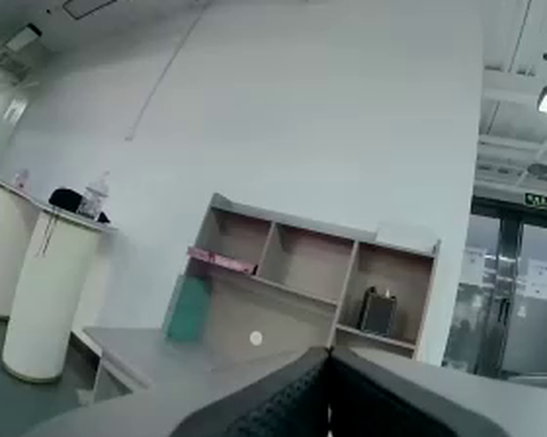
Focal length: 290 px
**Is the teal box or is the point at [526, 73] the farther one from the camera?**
the point at [526, 73]

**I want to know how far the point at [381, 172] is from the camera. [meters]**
about 1.08 m

